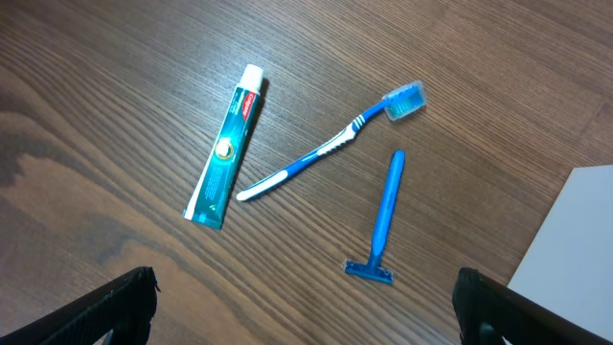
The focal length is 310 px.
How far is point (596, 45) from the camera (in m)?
0.280
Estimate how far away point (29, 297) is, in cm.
27.5
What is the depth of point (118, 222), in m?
0.277
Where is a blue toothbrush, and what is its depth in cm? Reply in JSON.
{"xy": [403, 101], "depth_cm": 26.8}
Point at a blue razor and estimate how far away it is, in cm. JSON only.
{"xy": [367, 271], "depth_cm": 26.0}
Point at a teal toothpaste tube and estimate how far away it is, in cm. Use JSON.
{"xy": [205, 211], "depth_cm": 27.0}
